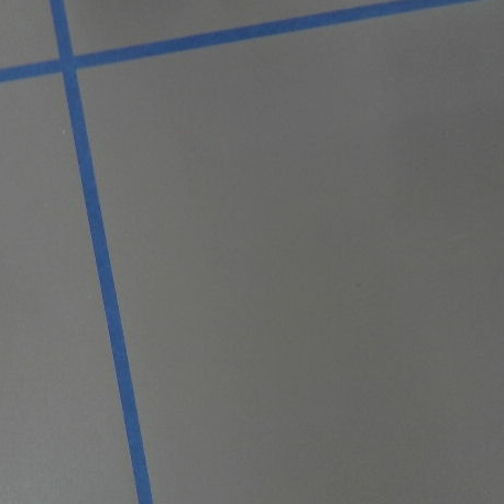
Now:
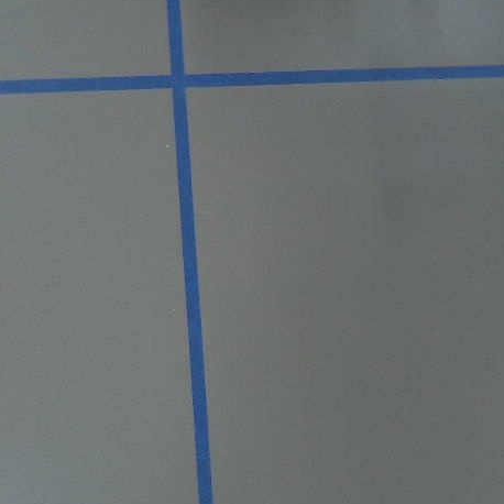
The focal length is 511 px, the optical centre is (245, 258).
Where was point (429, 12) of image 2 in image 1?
out of view
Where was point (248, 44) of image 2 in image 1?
[135, 15]
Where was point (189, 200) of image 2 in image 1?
[93, 185]
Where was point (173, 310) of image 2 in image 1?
[89, 299]
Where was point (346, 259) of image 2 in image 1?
[261, 226]
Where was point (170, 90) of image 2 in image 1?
[59, 75]
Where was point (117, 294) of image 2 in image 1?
[31, 289]
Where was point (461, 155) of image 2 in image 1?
[375, 102]
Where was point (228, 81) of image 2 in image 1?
[118, 57]
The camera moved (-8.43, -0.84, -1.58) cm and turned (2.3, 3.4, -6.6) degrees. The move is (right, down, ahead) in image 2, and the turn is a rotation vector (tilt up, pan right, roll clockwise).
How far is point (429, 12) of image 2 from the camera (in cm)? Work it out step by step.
Same point in image 1: out of view, so can't triangulate
Depth by eye ≈ 40.1 cm
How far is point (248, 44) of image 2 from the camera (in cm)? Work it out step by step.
Same point in image 1: (135, 15)
Lens distortion: small
Without the rotation = (135, 15) rotated by (-2.3, -3.4, 6.6) degrees = (133, 24)
Shift in x = 133 − 248 = -115 px
Pixels from centre = 133 − 245 = -112 px
Depth = (focal length × move right − pixels from centre × move ahead) / shift = (511 × (-8.43) − (-112) × (-1.58)) / (-115) = (-4307.73 − 176.96) / (-115) = -4484.69 / (-115) = 39.0 cm
